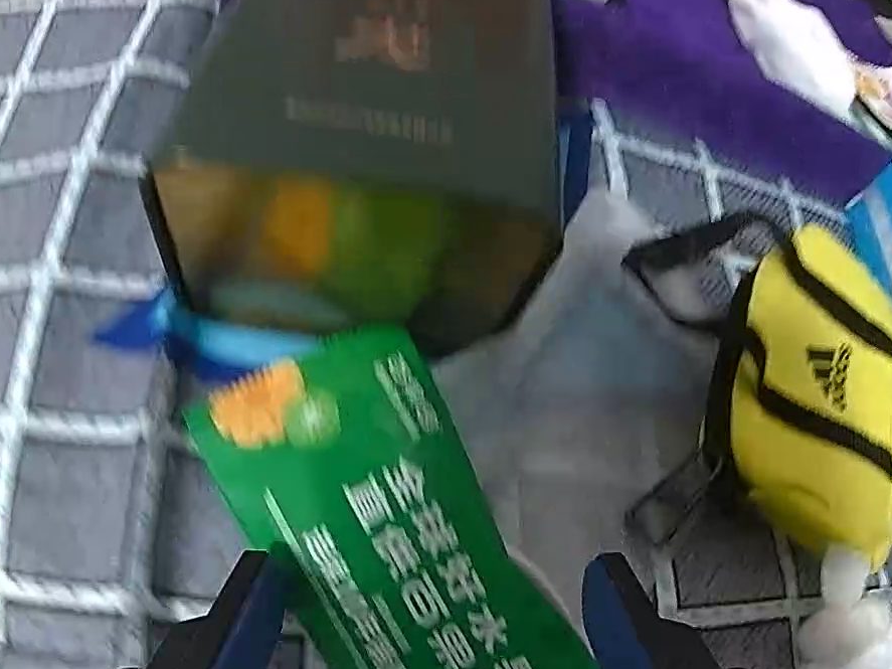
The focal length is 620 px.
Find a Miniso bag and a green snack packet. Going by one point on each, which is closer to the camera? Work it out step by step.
Miniso bag: pixel (809, 381), depth ≈ 15.5 cm
Green snack packet: pixel (334, 454), depth ≈ 13.1 cm
Comparison: 13.1 < 15.5
Answer: green snack packet
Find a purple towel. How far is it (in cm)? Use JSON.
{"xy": [658, 49], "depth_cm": 17.8}
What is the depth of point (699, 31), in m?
0.244
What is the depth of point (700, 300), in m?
0.177
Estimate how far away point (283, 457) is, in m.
0.130
